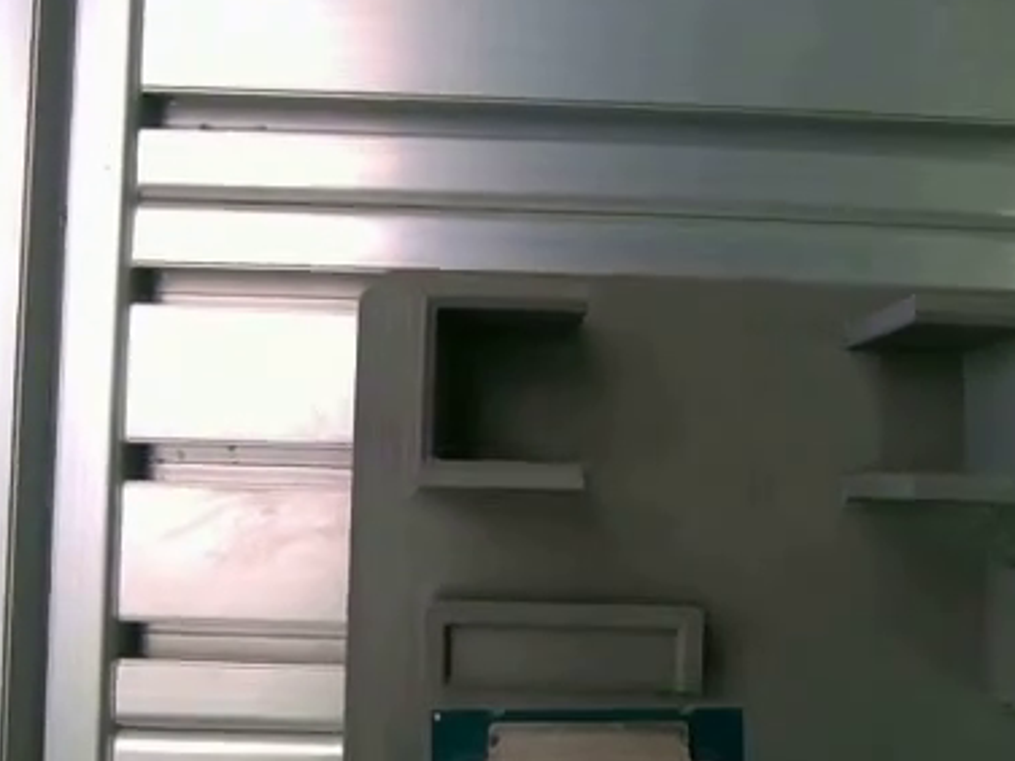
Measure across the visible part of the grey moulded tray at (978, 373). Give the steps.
Real size: about 3.8 cm
Edge pixels: (962, 500), (965, 297)
Apparent size = sqrt((965 - 962)^2 + (500 - 297)^2) = 203 px
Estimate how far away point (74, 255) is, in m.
0.242
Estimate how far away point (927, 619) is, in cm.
23.6
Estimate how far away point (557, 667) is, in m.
0.224
